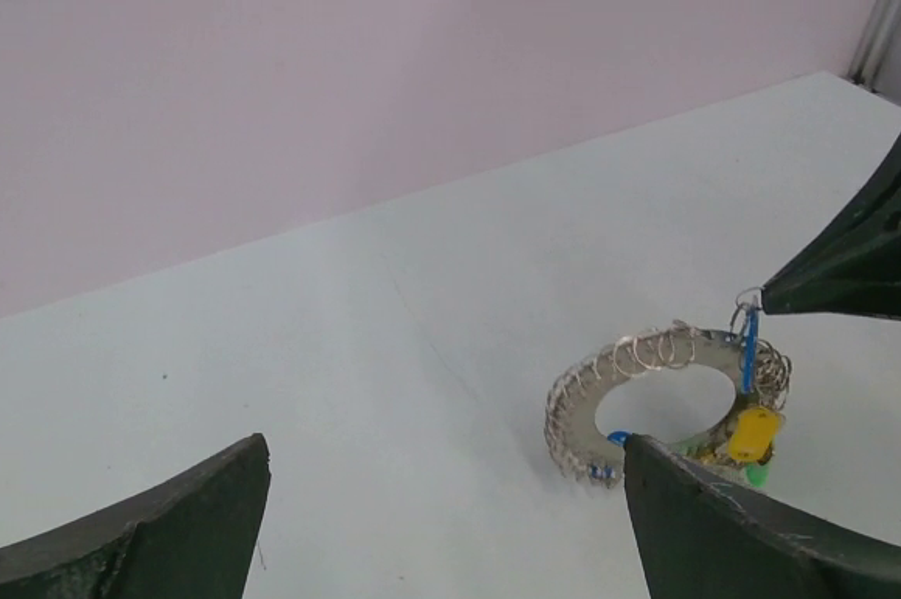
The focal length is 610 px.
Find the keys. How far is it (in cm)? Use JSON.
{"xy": [751, 419], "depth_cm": 34.9}
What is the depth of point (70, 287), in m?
0.66
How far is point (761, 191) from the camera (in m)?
0.67
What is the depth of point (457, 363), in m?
0.54
